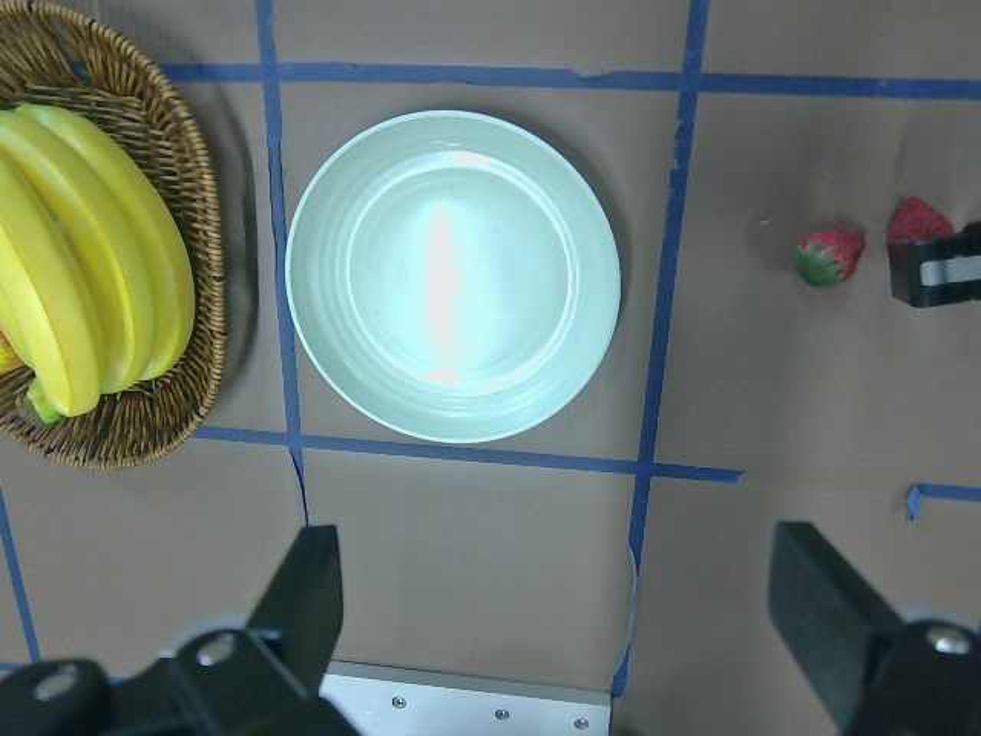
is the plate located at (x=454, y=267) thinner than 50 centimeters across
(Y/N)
Y.

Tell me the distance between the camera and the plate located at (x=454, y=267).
43.2 centimeters.

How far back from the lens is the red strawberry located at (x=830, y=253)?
38.3 centimeters.

